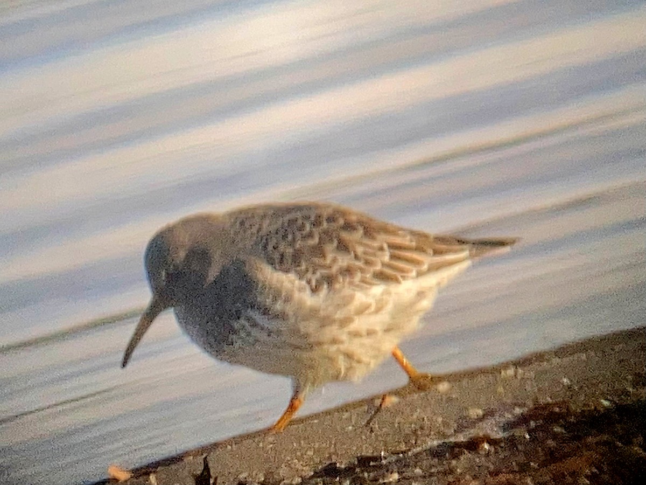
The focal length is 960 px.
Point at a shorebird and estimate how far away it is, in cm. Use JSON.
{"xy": [299, 290], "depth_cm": 43.7}
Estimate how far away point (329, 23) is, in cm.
41.1
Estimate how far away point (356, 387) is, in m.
0.486
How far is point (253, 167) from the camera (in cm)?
42.8
